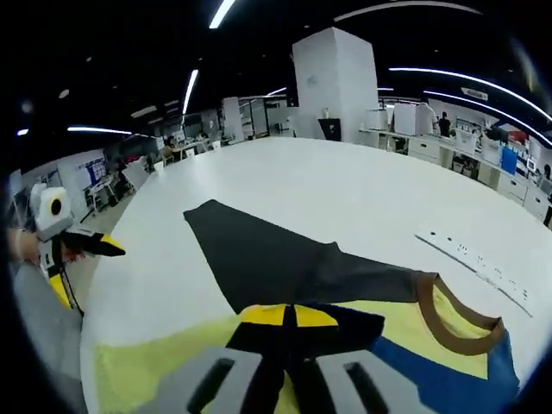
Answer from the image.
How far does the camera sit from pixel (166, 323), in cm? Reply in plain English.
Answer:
Pixel (166, 323) lies at roughly 14.7 centimetres from the camera.
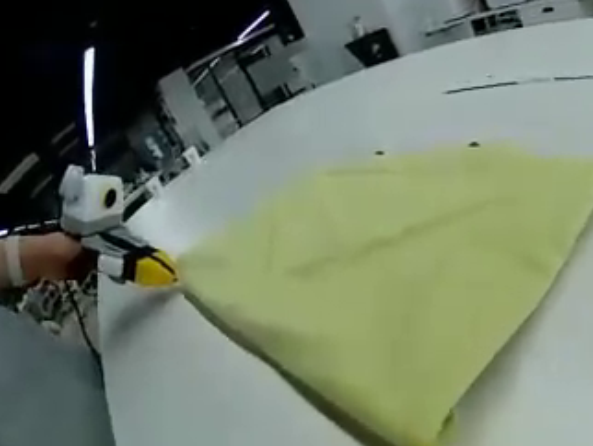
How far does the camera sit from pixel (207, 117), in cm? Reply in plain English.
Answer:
Pixel (207, 117) lies at roughly 601.1 centimetres from the camera.
